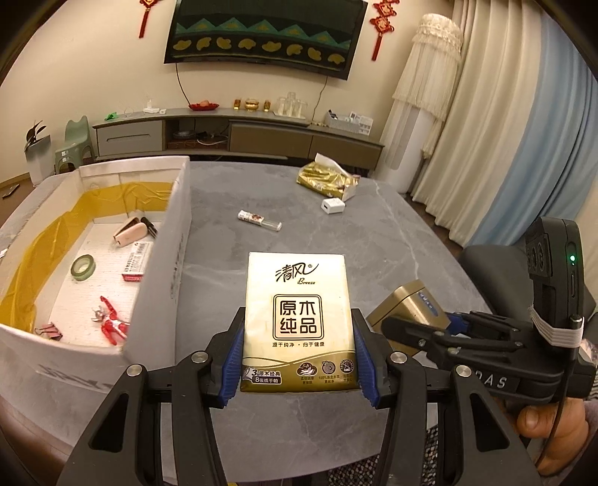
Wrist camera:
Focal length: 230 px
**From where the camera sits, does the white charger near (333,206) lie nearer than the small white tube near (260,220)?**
no

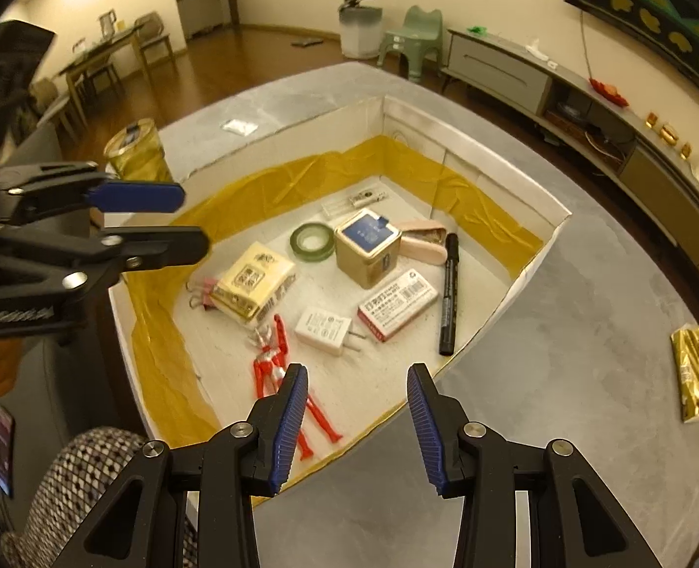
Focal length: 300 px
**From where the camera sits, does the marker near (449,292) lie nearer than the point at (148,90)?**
yes

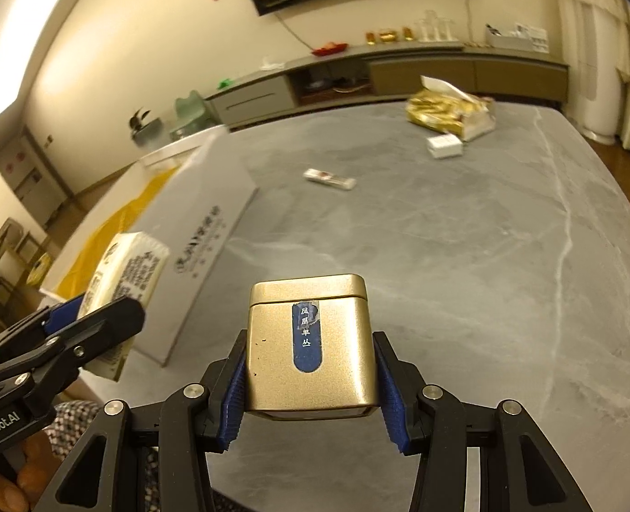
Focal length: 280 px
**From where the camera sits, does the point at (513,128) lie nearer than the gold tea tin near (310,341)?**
no

